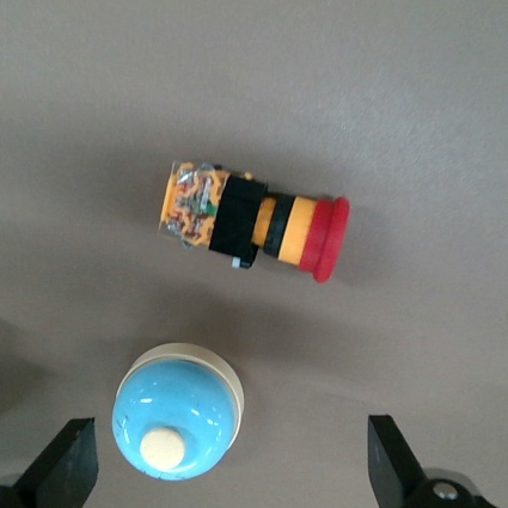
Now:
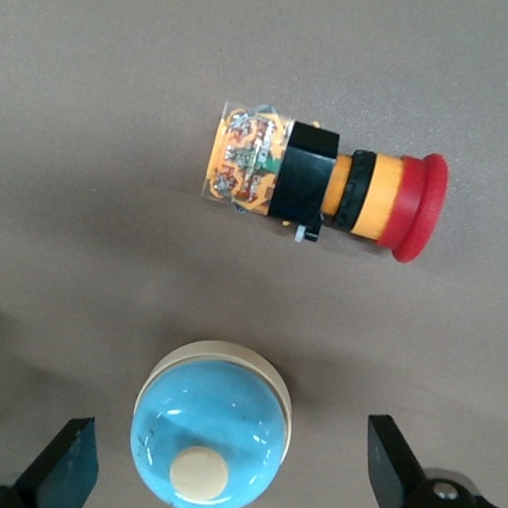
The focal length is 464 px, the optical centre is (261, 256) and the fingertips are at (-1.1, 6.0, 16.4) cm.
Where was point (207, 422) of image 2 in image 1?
[170, 409]
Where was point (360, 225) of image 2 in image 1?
[282, 254]
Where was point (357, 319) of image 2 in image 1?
[289, 323]
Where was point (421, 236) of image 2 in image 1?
[329, 262]
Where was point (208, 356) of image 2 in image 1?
[172, 357]
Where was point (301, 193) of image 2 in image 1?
[234, 232]
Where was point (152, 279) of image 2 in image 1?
[125, 295]
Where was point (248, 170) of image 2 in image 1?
[192, 215]
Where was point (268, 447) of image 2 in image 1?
[220, 427]
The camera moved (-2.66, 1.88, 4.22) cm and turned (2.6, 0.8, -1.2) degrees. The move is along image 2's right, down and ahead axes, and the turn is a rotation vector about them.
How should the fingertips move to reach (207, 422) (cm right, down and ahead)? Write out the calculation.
Same point in image 1: (170, 409)
Lens distortion: small
With the camera's turn undone = (170, 409) rotated by (-2.6, -0.8, 1.2) degrees = (158, 431)
Disparity in x = 158 − 207 = -49 px
Pixels from centre = 158 − 261 = -103 px
Depth = (focal length × move right − pixels from centre × move ahead) / disparity = (464 × (-2.66) − (-103) × 4.22) / (-49) = (-1234.24 − (-434.66)) / (-49) = -799.58 / (-49) = 16.3 cm
Right of the camera = (x − centre x) × depth / focal length = (207 − 261) × 16.3 / 464 = -1.9 cm
Down from the camera = (y − centre y) × depth / focal length = (422 − 256) × 16.3 / 464 = 5.8 cm
From the fingertips = (right, down, depth) − fingertips = (-1.9, 5.8, 16.3) − (-1.1, 6.0, 16.4) = (-0.8, -0.2, -0.1) cm
If I closed now, would that point be between the fingertips? yes
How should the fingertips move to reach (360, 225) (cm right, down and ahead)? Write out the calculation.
Same point in image 1: (282, 254)
Lens distortion: small
With the camera's turn undone = (282, 254) rotated by (-2.6, -0.8, 1.2) degrees = (275, 275)
Disparity in x = 275 − 360 = -85 px
Pixels from centre = 275 − 261 = 14 px
Depth = (focal length × move right − pixels from centre × move ahead) / disparity = (464 × (-2.66) − 14 × 4.22) / (-85) = (-1234.24 − 59.08) / (-85) = -1293.32 / (-85) = 15.2 cm
Right of the camera = (x − centre x) × depth / focal length = (360 − 261) × 15.2 / 464 = 3.2 cm
Down from the camera = (y − centre y) × depth / focal length = (225 − 256) × 15.2 / 464 = -1.0 cm
From the fingertips = (right, down, depth) − fingertips = (3.2, -1.0, 15.2) − (-1.1, 6.0, 16.4) = (4.3, -7.0, -1.2) cm
If I closed now, would that point be between the fingertips? no
